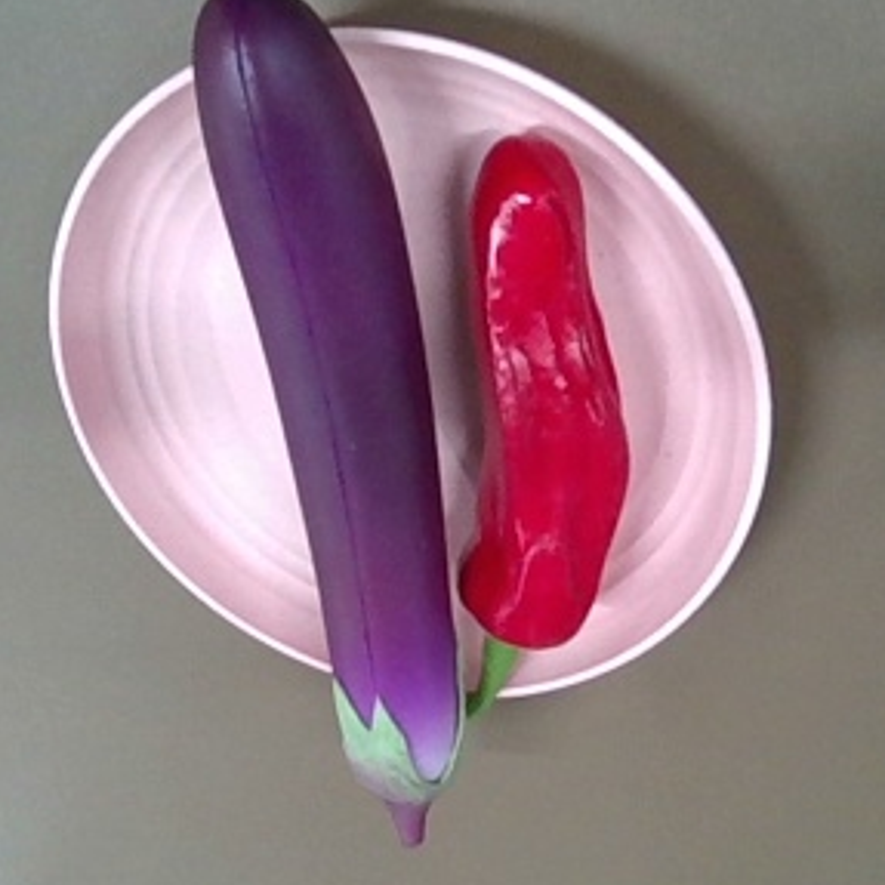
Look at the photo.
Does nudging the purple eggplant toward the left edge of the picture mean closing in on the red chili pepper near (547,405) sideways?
No.
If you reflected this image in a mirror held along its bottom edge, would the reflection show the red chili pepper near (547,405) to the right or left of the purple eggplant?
Right.
